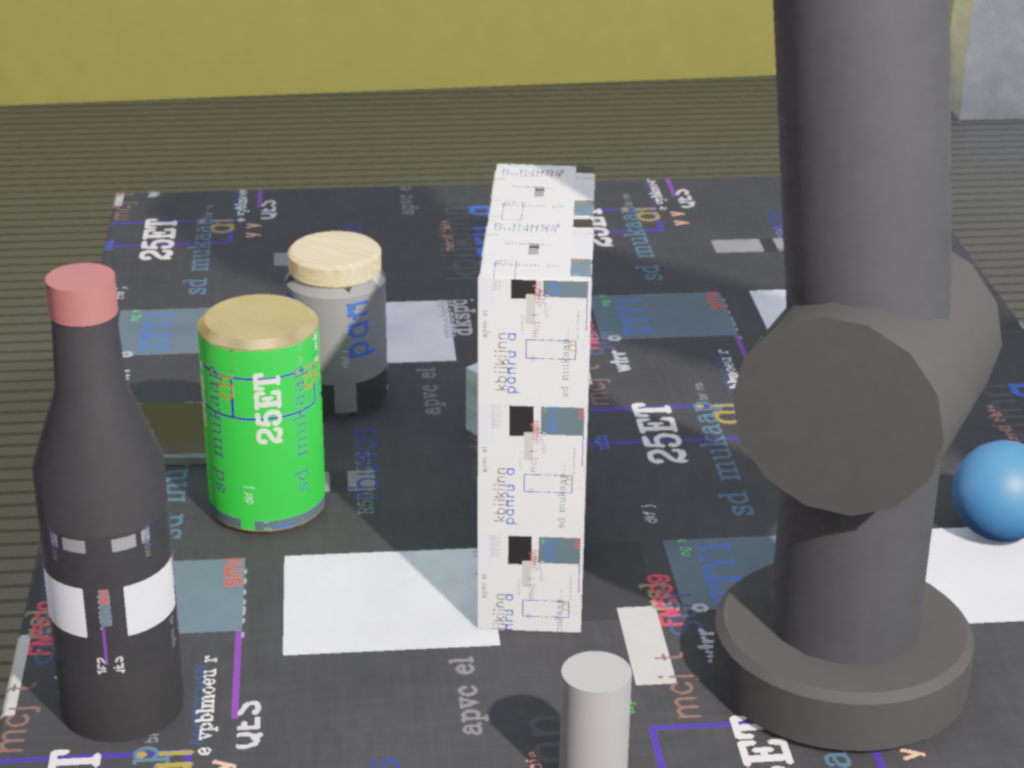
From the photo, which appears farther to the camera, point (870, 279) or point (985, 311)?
point (985, 311)

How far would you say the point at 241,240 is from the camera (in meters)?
1.490

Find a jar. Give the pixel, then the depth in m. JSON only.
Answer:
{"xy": [344, 316], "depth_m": 1.207}

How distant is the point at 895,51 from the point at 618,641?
14.06 inches

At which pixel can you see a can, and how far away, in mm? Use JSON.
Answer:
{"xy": [262, 412], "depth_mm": 1080}

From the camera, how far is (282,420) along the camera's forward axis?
108.6 centimetres

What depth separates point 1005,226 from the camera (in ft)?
11.690

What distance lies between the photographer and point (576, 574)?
3.346ft

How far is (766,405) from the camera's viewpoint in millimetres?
894

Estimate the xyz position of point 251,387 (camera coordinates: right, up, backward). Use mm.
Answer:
(-141, -2, -1073)

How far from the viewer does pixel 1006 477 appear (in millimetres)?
1088

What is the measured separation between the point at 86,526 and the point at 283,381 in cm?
20.3

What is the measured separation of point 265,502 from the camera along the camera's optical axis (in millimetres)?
1107

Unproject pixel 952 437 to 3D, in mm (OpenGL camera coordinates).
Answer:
(199, -24, -897)

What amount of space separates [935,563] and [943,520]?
4.8 cm

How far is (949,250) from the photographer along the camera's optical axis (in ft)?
2.898

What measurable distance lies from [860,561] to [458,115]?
10.504 feet

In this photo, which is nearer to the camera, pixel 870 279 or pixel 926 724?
pixel 870 279

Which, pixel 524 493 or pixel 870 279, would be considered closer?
pixel 870 279
